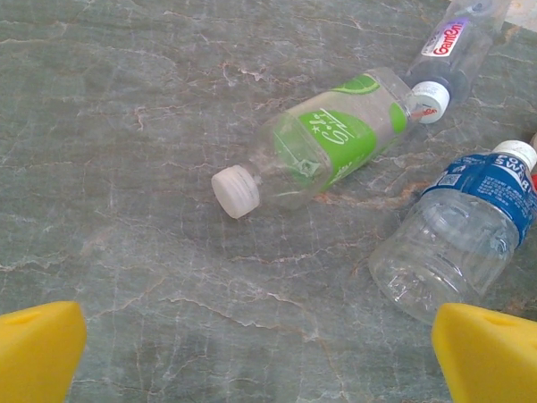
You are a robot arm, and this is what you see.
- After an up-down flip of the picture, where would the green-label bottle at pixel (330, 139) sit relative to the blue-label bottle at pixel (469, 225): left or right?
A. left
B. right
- A
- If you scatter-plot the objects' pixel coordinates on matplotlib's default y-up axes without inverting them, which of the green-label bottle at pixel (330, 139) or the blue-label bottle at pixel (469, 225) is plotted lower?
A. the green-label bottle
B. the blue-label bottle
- A
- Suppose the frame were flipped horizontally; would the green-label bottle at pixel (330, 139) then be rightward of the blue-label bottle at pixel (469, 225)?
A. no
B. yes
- B
